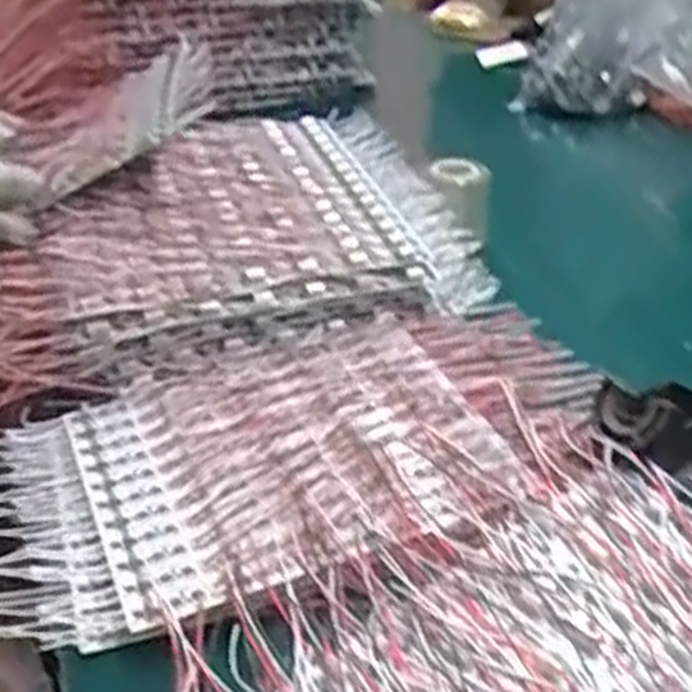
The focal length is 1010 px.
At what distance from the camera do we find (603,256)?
3.610 feet

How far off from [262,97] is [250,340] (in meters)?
0.532

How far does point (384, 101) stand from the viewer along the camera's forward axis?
1.573 metres

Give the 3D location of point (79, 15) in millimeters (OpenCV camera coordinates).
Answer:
(-252, -313, 995)

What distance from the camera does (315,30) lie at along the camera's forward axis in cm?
110.9

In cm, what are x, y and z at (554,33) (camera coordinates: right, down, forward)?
(22.8, -33.9, 111.6)

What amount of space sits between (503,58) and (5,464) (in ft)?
2.741

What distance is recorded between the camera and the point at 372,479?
549 mm

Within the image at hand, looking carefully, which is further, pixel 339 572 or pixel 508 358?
pixel 508 358

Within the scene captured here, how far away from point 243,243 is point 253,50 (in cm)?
45.9

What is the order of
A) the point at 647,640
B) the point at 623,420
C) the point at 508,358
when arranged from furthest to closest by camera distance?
the point at 508,358 > the point at 623,420 > the point at 647,640

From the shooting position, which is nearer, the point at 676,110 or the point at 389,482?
the point at 389,482

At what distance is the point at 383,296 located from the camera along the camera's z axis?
0.669m

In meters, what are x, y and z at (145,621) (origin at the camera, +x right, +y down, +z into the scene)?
(-0.097, 0.133, 0.487)

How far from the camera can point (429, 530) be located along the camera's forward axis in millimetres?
518

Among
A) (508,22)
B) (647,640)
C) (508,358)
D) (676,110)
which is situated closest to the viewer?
(647,640)

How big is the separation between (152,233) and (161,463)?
0.593 feet

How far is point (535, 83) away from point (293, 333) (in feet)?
1.826

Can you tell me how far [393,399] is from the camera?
1.992 ft

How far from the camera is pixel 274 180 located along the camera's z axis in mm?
755

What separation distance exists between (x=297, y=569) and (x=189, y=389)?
167 mm

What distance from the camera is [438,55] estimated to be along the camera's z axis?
1.499 metres

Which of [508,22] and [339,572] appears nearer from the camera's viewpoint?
[339,572]
